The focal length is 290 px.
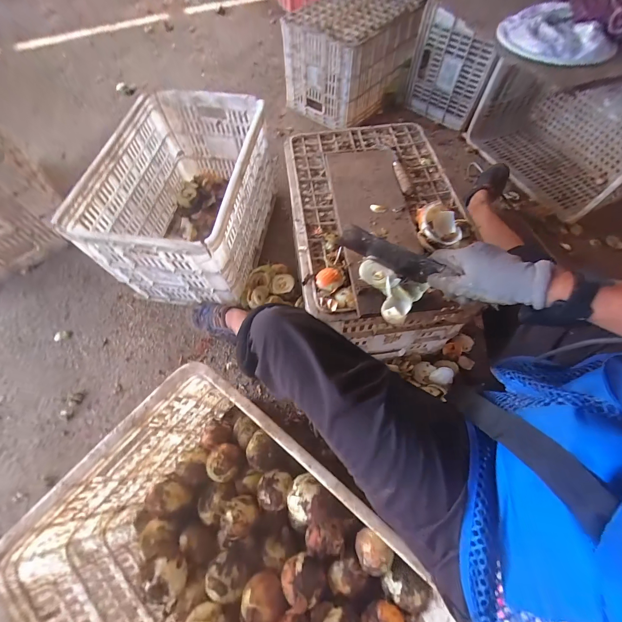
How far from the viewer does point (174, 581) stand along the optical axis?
46.1 centimetres

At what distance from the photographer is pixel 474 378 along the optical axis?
2.258 ft

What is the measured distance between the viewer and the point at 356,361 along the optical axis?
1.110ft

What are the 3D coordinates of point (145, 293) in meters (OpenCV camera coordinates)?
(-0.445, -0.047, 0.772)

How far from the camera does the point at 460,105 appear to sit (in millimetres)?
1064

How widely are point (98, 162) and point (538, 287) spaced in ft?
2.797

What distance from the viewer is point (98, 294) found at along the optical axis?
0.800 m

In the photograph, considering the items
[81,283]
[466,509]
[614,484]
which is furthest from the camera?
[81,283]

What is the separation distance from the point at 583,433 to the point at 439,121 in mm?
1206

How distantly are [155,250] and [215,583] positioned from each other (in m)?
0.586

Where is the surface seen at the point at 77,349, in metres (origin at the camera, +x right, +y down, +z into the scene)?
(-0.596, 0.099, 0.733)

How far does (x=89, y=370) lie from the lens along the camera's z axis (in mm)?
715

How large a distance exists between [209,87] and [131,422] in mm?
1452

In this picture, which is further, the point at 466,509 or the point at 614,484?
the point at 466,509

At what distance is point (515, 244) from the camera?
0.903 meters

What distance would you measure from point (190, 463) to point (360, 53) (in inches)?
45.01

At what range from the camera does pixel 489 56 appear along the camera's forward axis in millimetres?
921

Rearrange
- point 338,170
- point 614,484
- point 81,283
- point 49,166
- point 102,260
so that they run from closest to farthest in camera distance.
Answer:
point 614,484 → point 338,170 → point 102,260 → point 81,283 → point 49,166

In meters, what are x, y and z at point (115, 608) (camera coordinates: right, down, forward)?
(-0.283, 0.432, 0.416)

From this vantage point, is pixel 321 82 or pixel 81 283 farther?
pixel 321 82

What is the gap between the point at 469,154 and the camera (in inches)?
39.74

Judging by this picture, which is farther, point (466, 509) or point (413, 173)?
point (413, 173)

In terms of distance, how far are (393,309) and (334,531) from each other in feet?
1.269
